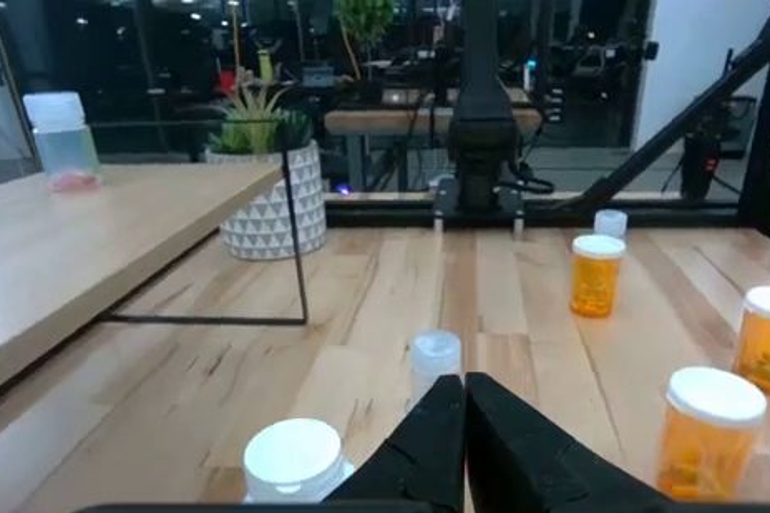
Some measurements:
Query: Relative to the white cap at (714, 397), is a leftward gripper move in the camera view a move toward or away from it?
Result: away from
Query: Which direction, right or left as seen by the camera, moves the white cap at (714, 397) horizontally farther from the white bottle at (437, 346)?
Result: right
